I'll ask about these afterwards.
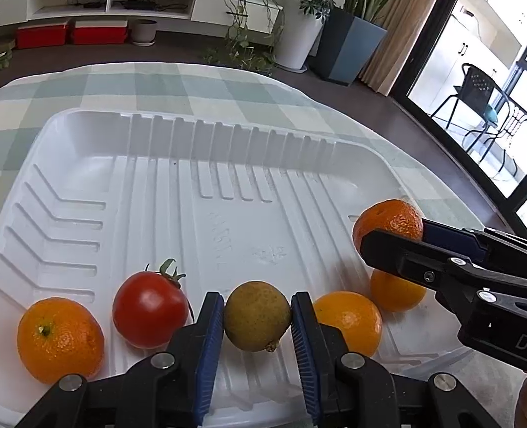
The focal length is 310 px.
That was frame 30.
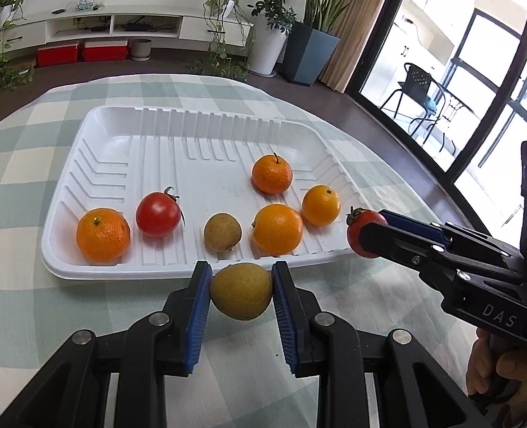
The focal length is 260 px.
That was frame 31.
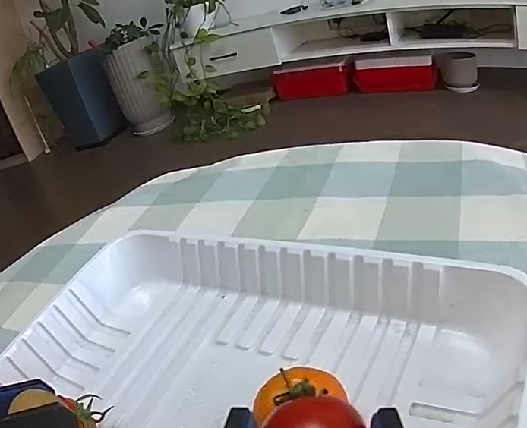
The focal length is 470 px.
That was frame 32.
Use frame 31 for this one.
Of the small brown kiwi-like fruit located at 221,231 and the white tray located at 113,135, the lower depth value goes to the small brown kiwi-like fruit.
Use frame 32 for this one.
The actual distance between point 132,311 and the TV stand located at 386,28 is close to 1.997 m.
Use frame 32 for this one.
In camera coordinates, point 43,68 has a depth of 2.662 m.
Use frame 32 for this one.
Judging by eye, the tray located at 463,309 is 0.211 m from the camera.
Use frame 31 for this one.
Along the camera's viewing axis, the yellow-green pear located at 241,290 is 0.107 m out.
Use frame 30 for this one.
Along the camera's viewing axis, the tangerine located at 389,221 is 0.152 m out.
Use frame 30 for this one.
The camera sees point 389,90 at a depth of 2.323 m.
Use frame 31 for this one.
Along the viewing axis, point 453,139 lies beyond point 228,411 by 2.092 m.
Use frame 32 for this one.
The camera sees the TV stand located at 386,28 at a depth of 1.966 m.
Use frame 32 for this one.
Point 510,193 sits 0.309 m from the camera.
